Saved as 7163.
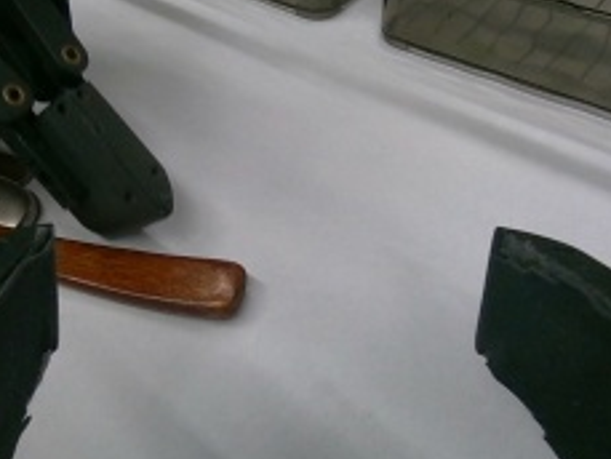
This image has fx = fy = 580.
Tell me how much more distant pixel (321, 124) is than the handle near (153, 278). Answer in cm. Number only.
4.4

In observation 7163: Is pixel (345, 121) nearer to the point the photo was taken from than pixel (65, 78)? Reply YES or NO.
NO.

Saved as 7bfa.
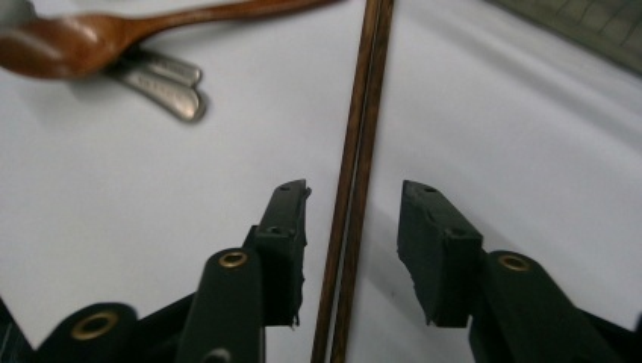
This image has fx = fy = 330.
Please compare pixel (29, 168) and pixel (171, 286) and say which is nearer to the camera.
pixel (171, 286)

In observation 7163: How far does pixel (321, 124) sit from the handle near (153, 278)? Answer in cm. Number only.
7.8

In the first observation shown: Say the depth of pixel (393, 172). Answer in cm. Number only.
17.8

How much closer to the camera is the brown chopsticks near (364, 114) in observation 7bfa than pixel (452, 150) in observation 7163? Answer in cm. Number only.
2.8

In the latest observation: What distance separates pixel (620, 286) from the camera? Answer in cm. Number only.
12.1

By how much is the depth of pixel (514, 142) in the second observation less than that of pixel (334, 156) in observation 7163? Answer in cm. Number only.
4.0

